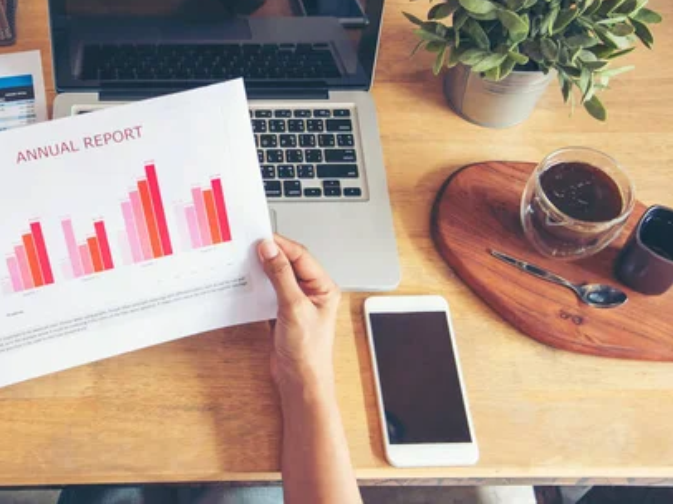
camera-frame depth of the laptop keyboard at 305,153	42.6 inches
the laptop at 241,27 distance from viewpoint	42.6 inches
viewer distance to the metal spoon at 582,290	39.9 inches
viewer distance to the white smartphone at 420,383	39.1 inches
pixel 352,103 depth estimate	43.6 inches
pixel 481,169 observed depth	42.5 inches
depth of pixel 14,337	38.2 inches
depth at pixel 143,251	38.4 inches
